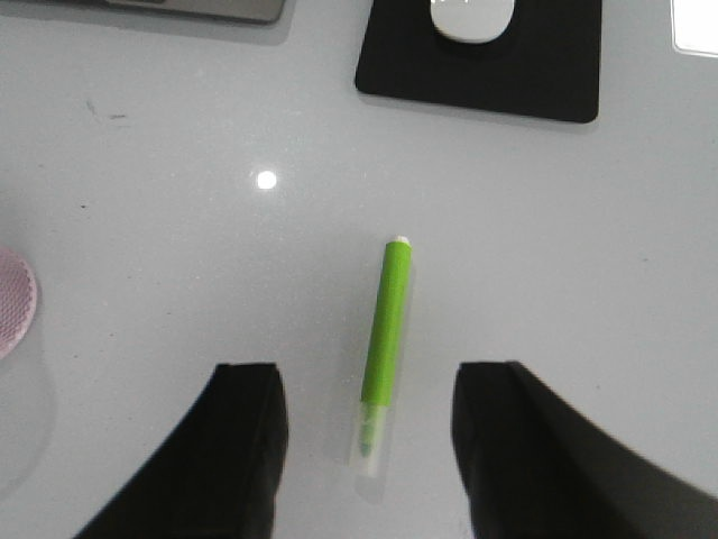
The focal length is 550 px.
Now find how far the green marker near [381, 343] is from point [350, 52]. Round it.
about 8 inches

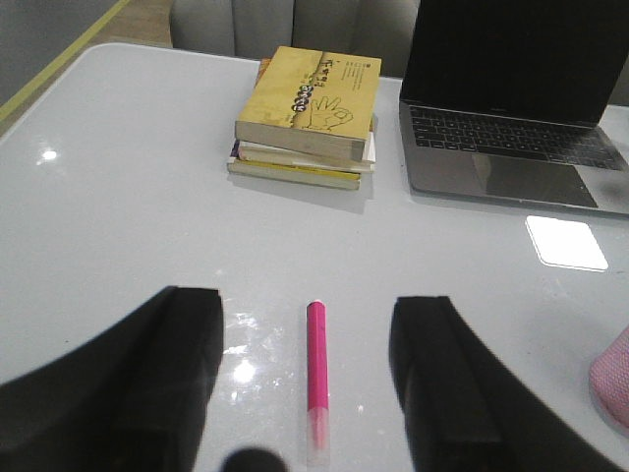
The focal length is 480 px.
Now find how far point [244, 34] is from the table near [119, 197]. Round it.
about 23 inches

